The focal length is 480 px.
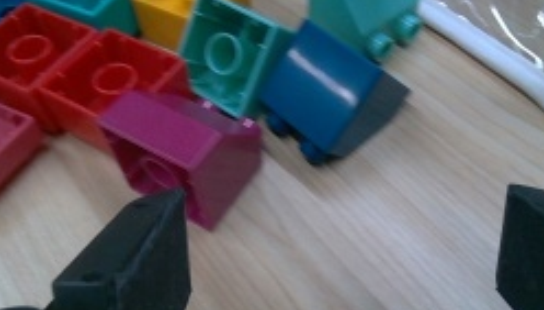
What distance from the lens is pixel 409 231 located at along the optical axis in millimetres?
138

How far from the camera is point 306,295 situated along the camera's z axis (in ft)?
0.418

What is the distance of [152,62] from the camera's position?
15.6cm

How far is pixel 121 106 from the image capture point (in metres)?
0.132

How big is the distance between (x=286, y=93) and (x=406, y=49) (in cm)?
6.3

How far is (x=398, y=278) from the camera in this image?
0.129 m

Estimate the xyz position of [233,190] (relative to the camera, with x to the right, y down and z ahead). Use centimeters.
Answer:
(-1.1, 1.1, 14.2)

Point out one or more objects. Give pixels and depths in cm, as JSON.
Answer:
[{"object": "magenta brick", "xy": [180, 152], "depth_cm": 12.2}]

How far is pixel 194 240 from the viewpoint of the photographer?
13.9 centimetres

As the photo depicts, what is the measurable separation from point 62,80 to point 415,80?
11.9 centimetres

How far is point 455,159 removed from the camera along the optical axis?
0.500 feet

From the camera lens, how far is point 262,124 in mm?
164

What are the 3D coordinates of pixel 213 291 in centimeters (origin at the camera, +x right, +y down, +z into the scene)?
(-1.6, 3.7, 13.0)

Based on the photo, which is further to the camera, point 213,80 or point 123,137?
point 213,80

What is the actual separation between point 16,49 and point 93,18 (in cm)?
2.6

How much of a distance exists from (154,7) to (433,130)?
0.106 meters

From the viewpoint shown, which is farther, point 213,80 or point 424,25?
point 424,25
